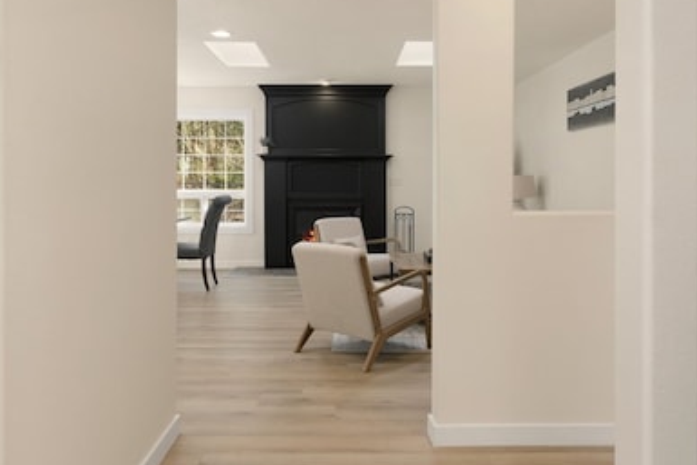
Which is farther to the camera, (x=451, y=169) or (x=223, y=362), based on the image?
(x=223, y=362)

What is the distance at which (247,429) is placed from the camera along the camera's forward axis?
303cm

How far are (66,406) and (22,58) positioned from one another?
3.23ft

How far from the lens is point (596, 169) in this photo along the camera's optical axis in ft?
17.8

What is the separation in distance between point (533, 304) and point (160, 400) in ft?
5.62

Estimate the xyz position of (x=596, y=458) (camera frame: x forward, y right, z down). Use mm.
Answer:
(2694, 1082, 977)

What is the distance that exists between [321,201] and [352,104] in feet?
4.64

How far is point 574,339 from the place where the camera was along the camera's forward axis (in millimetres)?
2798

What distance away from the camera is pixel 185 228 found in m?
8.41

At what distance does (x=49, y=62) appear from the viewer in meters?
1.64

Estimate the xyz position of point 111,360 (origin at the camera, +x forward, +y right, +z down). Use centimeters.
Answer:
(216, -82, 44)

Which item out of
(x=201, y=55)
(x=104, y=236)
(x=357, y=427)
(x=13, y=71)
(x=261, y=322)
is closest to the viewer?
(x=13, y=71)

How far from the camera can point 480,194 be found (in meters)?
2.72

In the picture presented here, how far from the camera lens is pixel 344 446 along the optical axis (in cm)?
283

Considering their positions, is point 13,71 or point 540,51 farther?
point 540,51

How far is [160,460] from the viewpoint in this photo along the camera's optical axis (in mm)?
2682

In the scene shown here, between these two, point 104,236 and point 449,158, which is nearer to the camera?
point 104,236

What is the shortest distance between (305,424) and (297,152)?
5.54 metres

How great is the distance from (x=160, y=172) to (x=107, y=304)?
75 cm

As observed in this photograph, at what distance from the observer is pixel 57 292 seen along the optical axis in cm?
174

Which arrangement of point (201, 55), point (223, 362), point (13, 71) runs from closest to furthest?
point (13, 71) < point (223, 362) < point (201, 55)

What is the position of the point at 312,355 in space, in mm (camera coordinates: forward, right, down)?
(4316, -250, 851)

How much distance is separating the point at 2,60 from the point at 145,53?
1025 millimetres
